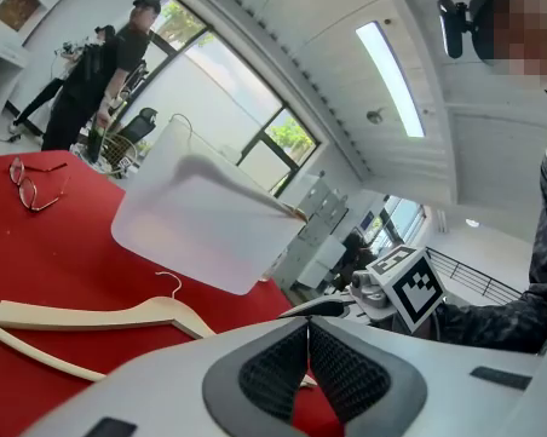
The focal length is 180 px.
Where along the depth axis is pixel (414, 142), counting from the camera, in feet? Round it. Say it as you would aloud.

Six feet.

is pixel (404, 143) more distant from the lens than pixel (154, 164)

Yep.

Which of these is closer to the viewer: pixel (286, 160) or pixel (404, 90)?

Pixel (404, 90).

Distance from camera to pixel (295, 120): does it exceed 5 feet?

Yep.

